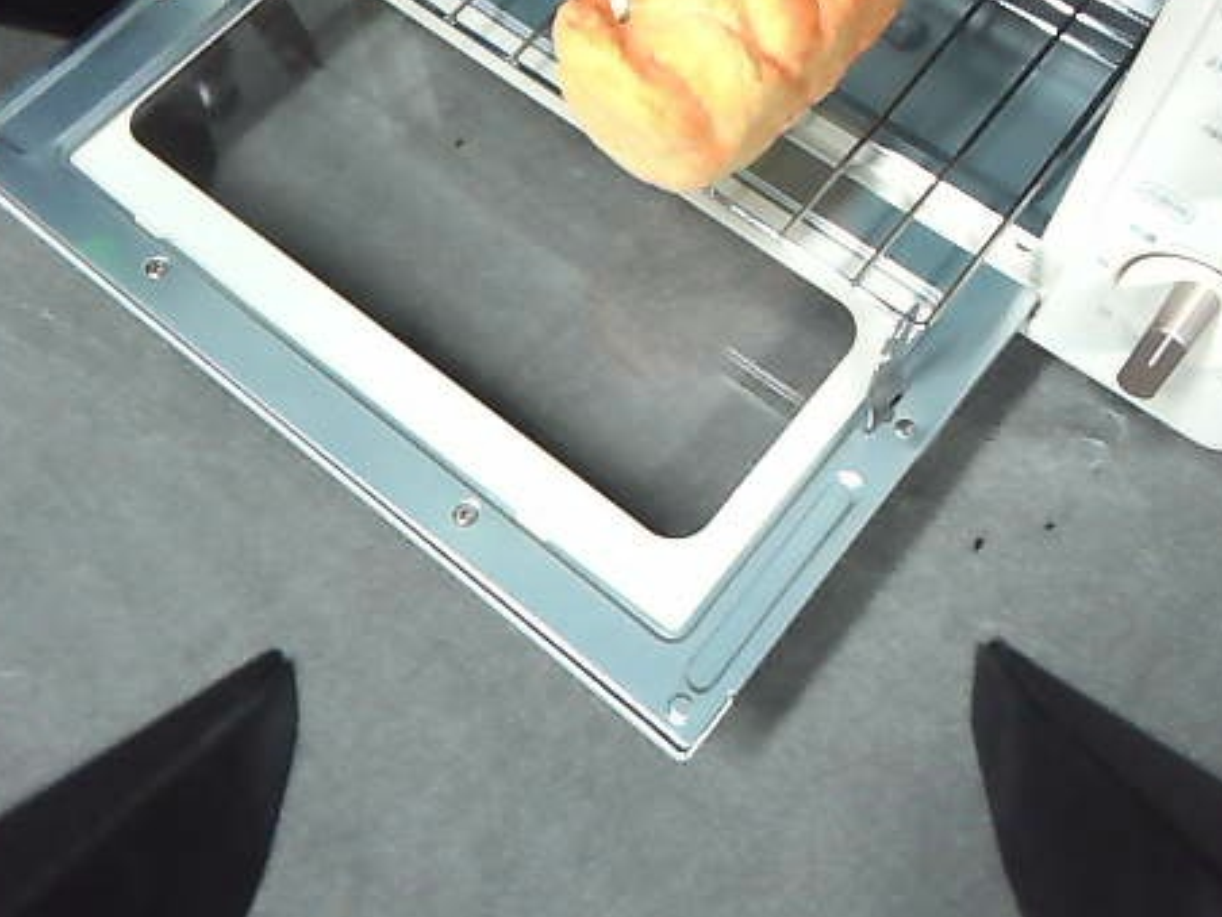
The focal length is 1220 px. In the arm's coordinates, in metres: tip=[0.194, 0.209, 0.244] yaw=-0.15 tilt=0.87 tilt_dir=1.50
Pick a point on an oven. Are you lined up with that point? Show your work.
Oven: pixel (1155, 133)
Going straight down, the gripper lands at: (695, 912)
Error right in the image ≈ 0.104 m
Error up in the image ≈ 0.144 m
Image right, in the arm's axes = (cos(yaw), sin(yaw)) = (cos(-0.15), sin(-0.15)) = (0.989, -0.149)
Image up, in the arm's axes = (-sin(yaw), cos(yaw)) = (0.149, 0.989)
Move = error right × image right + error up × image up = 0.104 × (0.989, -0.149) + 0.144 × (0.149, 0.989) = (0.124, 0.127) m
Target = tip + move = (0.194, 0.209) + (0.124, 0.127) = (0.318, 0.336) m
Length of the move = √(0.124² + 0.127²) = 0.177 m
Lined up (within 0.02 m)? 0.177 ≥ 0.02, so no
